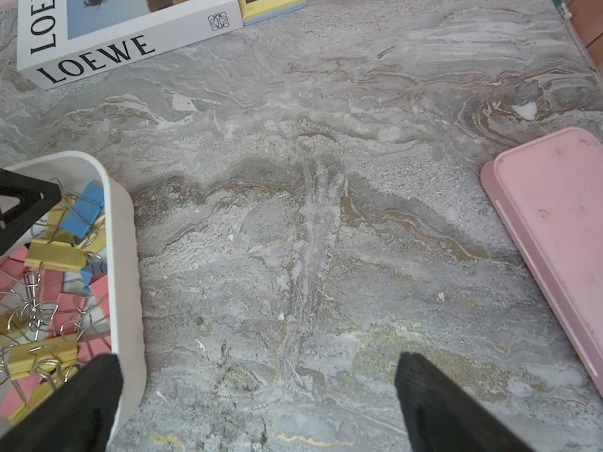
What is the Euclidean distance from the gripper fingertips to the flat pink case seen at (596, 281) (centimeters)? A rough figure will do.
29 centimeters.
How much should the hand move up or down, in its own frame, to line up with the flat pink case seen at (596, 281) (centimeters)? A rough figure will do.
7 centimeters down.
